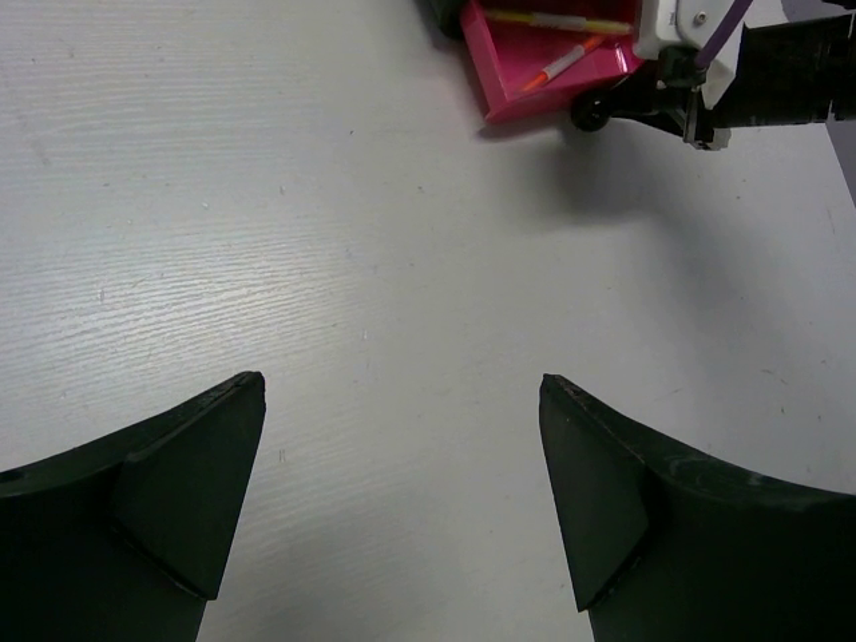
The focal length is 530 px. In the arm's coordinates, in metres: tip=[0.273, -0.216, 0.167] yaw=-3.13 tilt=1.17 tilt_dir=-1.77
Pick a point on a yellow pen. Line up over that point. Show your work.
Yellow pen: pixel (569, 23)
Where the gripper would land: (286, 418)
Offset right in the image ≈ 0.179 m
Offset up in the image ≈ 0.291 m
Image right, in the arm's axes = (cos(yaw), sin(yaw)) = (cos(-3.13), sin(-3.13)) = (-1.000, -0.012)
Image up, in the arm's axes = (-sin(yaw), cos(yaw)) = (0.012, -1.000)
Move = offset right × image right + offset up × image up = 0.179 × (-1.000, -0.012) + 0.291 × (0.012, -1.000) = (-0.176, -0.293) m
Goal = tip + move = (0.273, -0.216) + (-0.176, -0.293) = (0.097, -0.509) m
Distance to move = √((-0.176)² + (-0.293)²) = 0.342 m
Lined up to begin with (within 0.02 m)? 0.342 ≥ 0.02, so no
